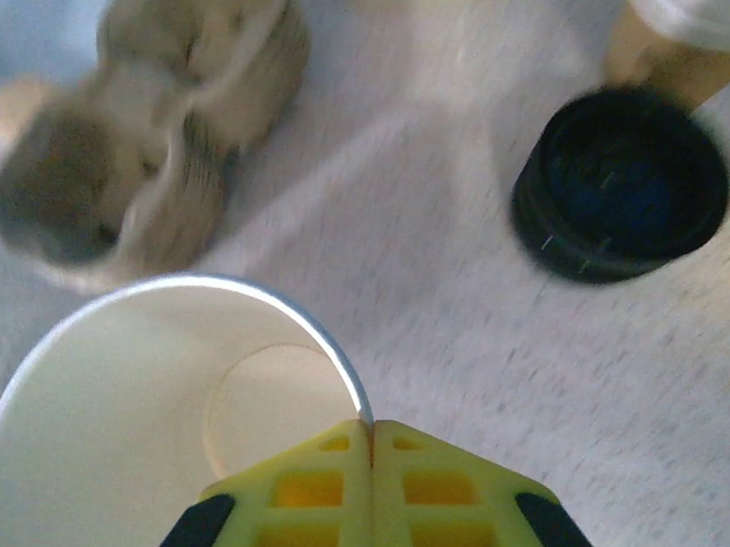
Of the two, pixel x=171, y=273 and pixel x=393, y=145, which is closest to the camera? pixel x=171, y=273
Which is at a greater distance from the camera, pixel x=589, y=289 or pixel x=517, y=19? pixel x=517, y=19
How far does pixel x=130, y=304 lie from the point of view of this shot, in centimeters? 10.6
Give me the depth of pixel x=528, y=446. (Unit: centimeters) 25.3
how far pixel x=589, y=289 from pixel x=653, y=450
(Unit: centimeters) 9.3
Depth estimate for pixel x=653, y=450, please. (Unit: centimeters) 24.2
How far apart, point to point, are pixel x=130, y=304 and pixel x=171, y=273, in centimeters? 16.7
